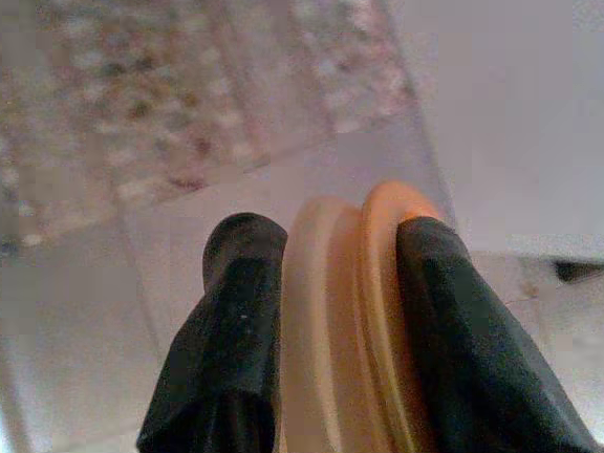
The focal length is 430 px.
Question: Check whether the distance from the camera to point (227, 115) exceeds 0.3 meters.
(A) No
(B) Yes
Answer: B

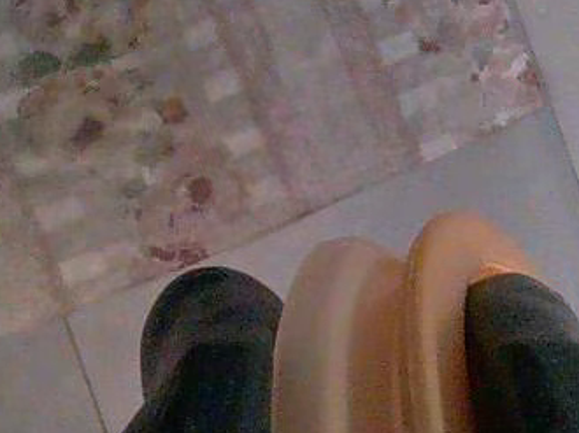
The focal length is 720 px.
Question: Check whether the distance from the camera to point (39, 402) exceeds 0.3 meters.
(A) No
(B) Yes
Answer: B

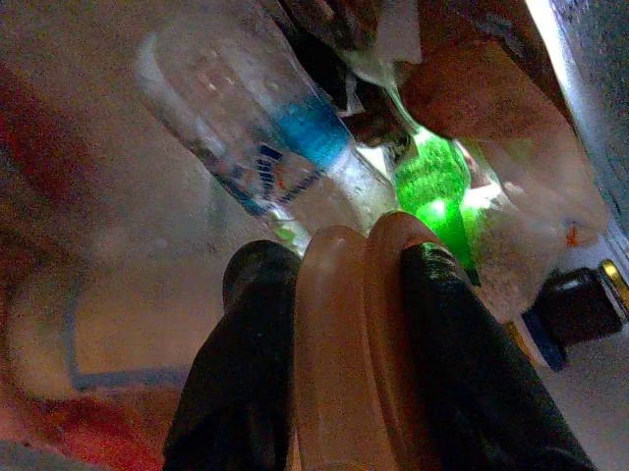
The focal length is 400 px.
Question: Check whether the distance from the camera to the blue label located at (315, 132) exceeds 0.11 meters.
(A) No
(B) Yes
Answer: B

